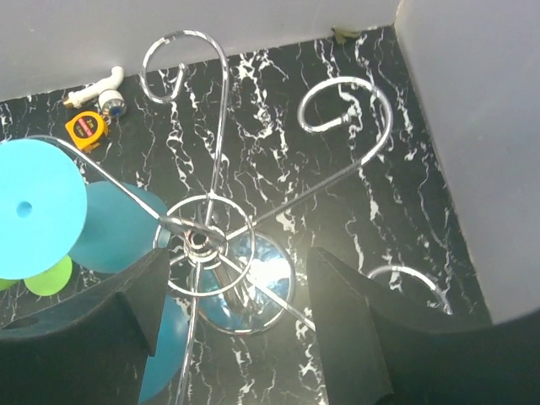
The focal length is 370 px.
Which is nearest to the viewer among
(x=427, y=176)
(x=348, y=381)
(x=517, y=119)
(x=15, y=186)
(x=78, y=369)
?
(x=78, y=369)

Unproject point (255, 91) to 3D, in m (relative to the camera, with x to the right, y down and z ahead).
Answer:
(-0.025, -0.177, 0.587)

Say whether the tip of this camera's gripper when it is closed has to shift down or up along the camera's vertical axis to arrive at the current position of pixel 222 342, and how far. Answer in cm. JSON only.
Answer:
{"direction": "down", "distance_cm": 17.0}

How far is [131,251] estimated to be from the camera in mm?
281

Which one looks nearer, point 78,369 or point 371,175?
point 78,369

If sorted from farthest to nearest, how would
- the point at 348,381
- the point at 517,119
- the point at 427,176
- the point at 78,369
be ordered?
the point at 427,176 → the point at 517,119 → the point at 348,381 → the point at 78,369

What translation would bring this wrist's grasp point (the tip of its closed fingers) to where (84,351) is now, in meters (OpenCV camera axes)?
(-0.016, 0.010, -0.081)

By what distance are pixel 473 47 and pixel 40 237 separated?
0.476 meters

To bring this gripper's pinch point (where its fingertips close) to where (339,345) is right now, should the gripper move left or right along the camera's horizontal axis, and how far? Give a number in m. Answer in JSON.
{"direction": "right", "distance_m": 0.038}

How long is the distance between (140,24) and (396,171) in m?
0.428

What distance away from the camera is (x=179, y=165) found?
55.3cm

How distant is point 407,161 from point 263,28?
301 millimetres

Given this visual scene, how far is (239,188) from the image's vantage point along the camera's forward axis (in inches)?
21.38

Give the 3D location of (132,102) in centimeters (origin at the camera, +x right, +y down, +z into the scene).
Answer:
(-22.6, -16.4, 58.3)

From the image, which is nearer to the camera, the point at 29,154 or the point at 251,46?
the point at 29,154

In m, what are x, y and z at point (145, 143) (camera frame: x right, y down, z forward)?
(-0.196, -0.094, 0.563)

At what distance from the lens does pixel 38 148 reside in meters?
0.190

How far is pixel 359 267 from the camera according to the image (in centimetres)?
51.3

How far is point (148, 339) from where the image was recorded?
11.3 centimetres

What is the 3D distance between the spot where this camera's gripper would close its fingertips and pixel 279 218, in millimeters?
385

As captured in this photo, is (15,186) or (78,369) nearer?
(78,369)

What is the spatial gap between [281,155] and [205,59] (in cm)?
21.4

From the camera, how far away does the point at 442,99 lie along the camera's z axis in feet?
1.712

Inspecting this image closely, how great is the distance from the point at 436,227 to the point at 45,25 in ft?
1.993

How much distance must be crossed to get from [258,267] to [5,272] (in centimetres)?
34.3

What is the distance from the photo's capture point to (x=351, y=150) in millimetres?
560

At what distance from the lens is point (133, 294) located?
0.323ft
